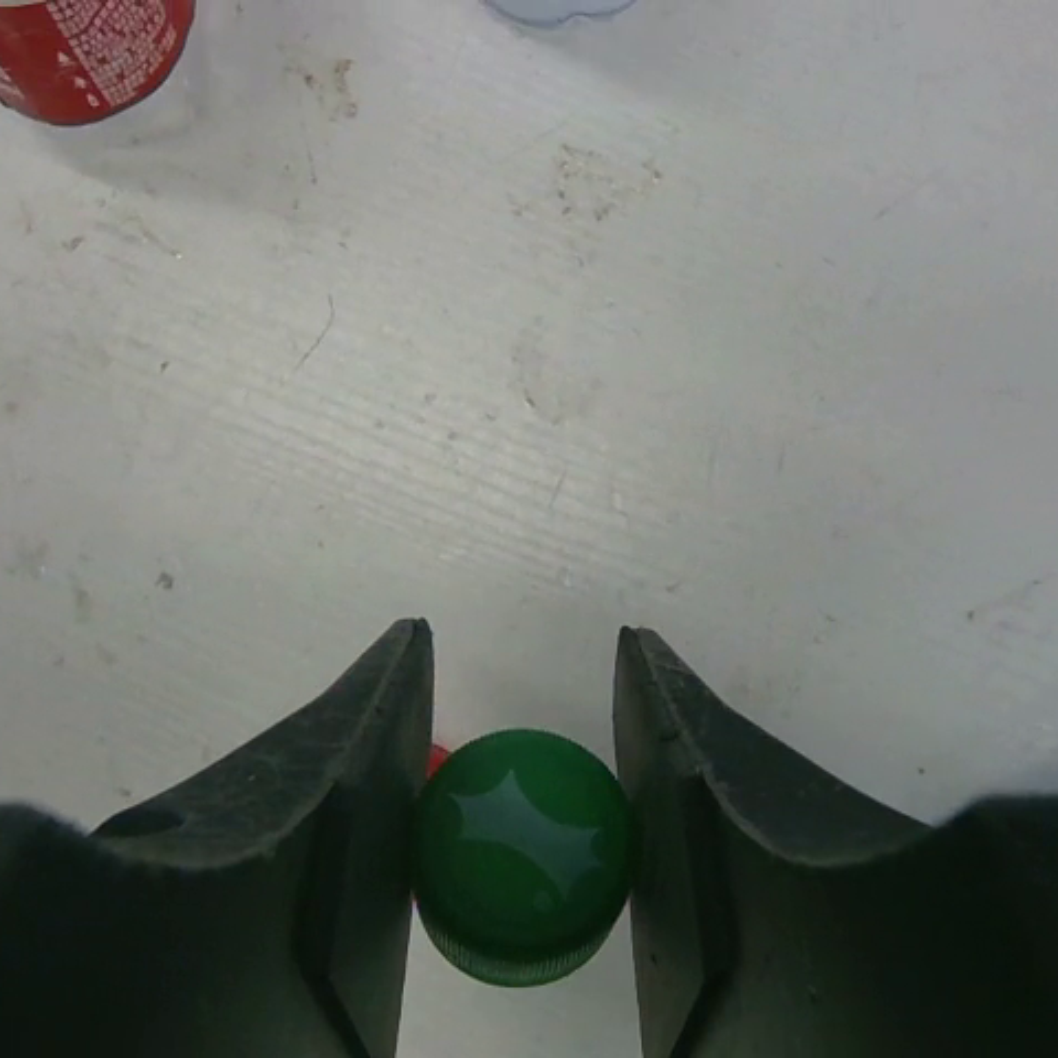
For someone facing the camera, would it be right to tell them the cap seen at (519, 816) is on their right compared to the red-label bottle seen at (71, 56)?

no

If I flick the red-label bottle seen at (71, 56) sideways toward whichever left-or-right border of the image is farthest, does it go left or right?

right

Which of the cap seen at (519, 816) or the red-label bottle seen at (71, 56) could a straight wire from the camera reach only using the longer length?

the red-label bottle

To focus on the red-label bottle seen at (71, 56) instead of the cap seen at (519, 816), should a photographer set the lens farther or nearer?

farther

